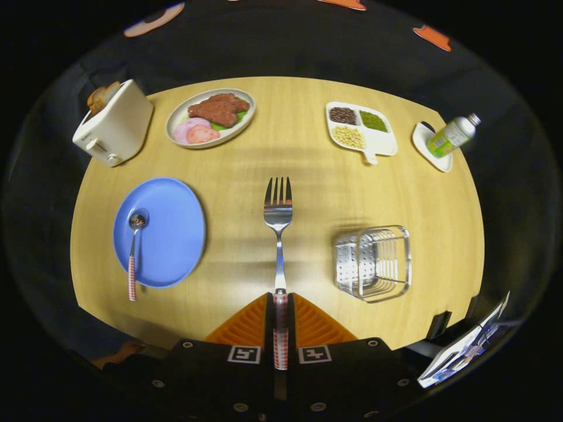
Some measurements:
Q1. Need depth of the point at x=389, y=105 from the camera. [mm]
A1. Depth: 397 mm.

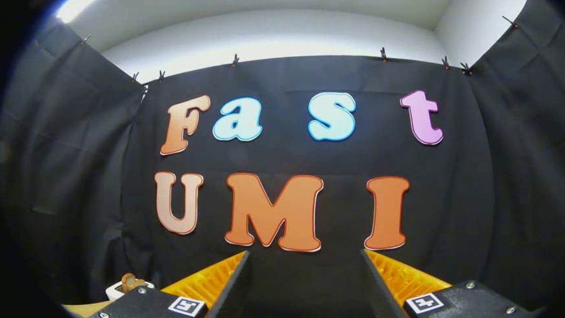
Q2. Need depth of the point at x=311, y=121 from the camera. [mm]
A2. Depth: 758 mm.

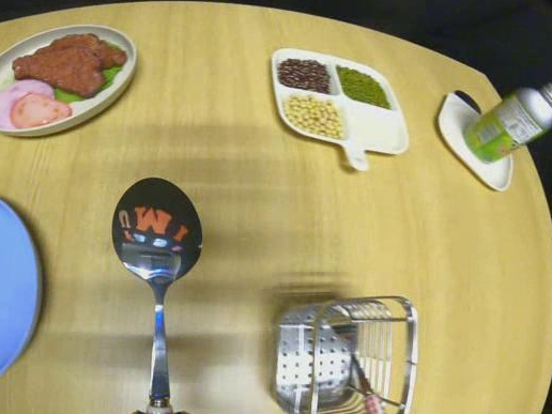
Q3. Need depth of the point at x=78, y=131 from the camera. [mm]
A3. Depth: 313 mm.

